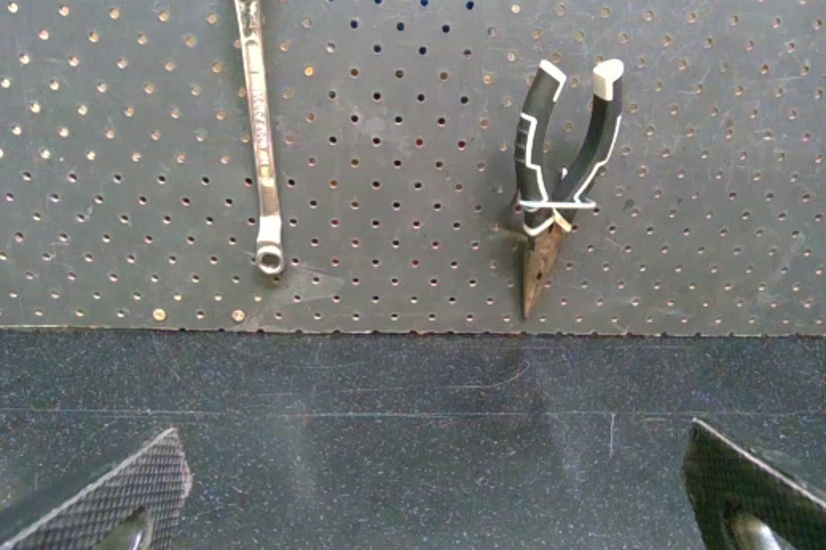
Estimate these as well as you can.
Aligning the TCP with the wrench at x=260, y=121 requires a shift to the left.
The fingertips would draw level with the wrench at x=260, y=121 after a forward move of 0.224 meters.
